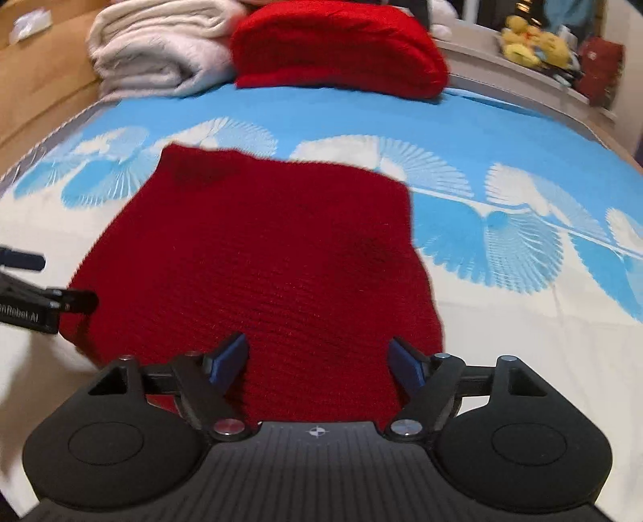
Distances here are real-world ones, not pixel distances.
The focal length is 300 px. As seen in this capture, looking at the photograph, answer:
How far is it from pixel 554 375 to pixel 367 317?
208 millimetres

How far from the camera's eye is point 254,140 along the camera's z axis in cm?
47.5

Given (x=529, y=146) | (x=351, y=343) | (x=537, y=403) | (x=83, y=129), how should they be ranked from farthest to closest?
(x=83, y=129), (x=529, y=146), (x=351, y=343), (x=537, y=403)

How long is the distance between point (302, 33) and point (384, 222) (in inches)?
24.77

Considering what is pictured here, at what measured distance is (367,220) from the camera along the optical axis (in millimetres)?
225

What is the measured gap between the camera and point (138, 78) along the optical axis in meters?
0.690

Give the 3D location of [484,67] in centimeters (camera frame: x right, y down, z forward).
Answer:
(64.5, -78.8, 84.3)

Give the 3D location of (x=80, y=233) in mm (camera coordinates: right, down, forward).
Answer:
(-338, -51, 327)

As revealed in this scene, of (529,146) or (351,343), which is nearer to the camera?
(351,343)

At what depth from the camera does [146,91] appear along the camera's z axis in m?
0.716

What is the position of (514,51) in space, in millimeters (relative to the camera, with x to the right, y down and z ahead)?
(806, -898, 786)

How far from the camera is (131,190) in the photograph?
0.388 m

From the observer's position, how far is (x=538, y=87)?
833 mm

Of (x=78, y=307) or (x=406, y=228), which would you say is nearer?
(x=78, y=307)

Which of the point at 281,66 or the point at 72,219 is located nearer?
the point at 72,219

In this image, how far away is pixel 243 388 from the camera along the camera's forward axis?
0.136m

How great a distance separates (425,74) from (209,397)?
0.784 metres

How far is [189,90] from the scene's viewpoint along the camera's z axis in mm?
683

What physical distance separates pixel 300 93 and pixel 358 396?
0.724 metres

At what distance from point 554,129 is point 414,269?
37.12 inches

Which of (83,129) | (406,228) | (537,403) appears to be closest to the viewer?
(537,403)

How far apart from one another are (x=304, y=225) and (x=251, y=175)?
0.073 metres

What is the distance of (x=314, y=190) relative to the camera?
23.3 centimetres
